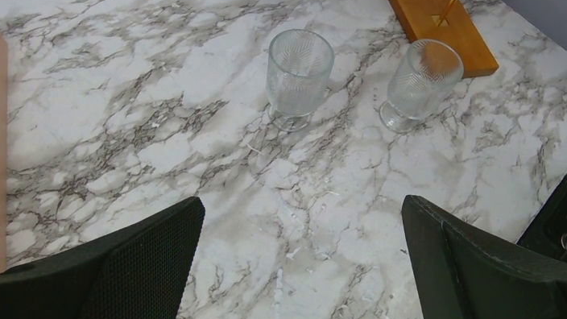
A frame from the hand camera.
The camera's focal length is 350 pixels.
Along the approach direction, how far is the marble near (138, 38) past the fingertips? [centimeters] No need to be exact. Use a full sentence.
Along the tool axis, the marble sits beyond the tool tip by 35 cm.
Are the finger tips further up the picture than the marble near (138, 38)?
No.
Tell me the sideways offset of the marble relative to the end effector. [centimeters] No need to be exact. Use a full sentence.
Lining my fingers up with the marble takes a sideways move of 23 cm to the left.
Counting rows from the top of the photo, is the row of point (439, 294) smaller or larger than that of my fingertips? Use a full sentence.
The row number is larger for point (439, 294).
